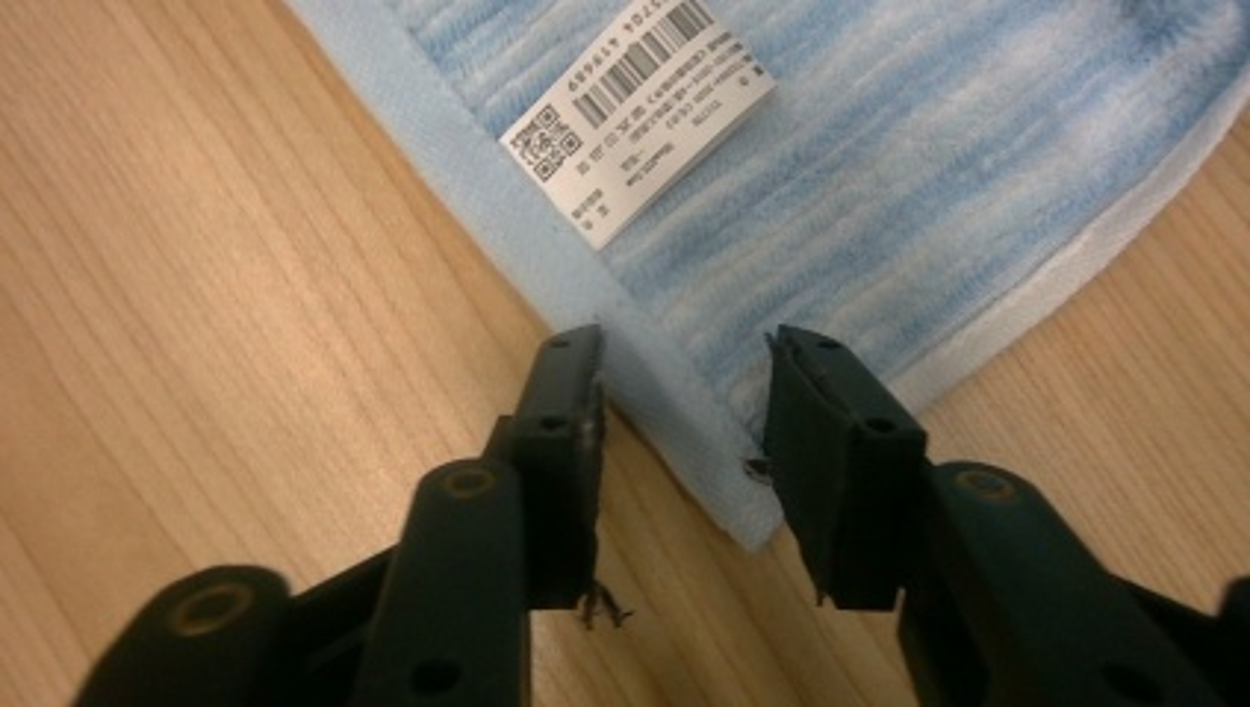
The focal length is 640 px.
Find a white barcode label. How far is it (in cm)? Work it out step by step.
Position in the image: (664, 81)
Edge pixels: (582, 58), (690, 167)
Span in pixels = √((690 − 582)² + (167 − 58)²) = 153 px
True span ≈ 2.7 cm
Distance = focal length × true span ÷ span in pixels = 640 × 2.7 ÷ 153 = 11.3 cm
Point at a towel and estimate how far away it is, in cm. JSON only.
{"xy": [977, 134], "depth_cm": 11.7}
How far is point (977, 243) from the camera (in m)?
0.116
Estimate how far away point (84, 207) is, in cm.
11.1
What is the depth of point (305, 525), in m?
0.110
